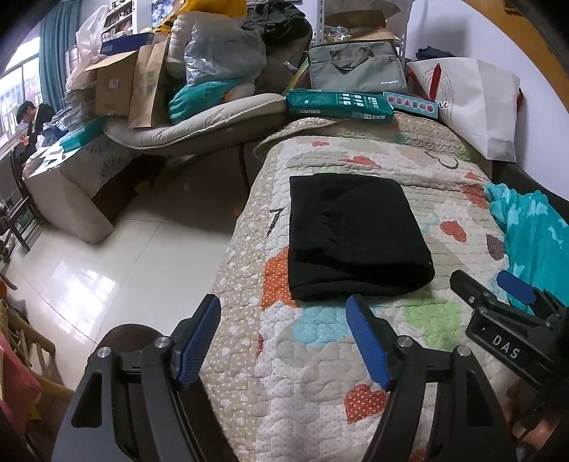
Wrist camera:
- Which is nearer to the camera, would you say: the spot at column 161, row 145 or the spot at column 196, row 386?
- Measured from the camera, the closer of the spot at column 161, row 145 and the spot at column 196, row 386 is the spot at column 196, row 386.
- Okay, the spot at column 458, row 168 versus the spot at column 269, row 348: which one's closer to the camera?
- Of the spot at column 458, row 168 and the spot at column 269, row 348, the camera is closer to the spot at column 269, row 348.
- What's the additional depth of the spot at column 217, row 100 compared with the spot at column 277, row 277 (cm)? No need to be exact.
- The depth gap between the spot at column 277, row 277 and the farther spot at column 217, row 100 is 29 cm.
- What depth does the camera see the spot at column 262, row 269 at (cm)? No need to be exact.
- Relative to the camera, the spot at column 262, row 269 sits at a depth of 29 cm.
